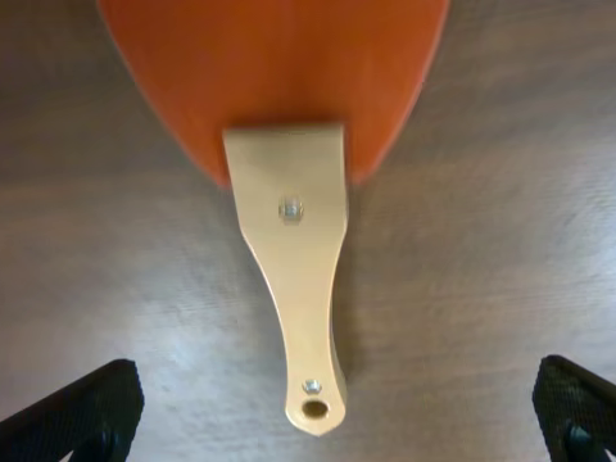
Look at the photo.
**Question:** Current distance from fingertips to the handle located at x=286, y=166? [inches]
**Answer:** 2.4 in

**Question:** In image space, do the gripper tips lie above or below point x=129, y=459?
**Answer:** Above

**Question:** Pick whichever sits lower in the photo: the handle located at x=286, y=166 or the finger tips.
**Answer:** The finger tips

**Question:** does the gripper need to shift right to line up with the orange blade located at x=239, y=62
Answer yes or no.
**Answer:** No

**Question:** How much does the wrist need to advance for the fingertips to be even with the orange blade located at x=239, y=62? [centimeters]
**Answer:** 5.2 cm

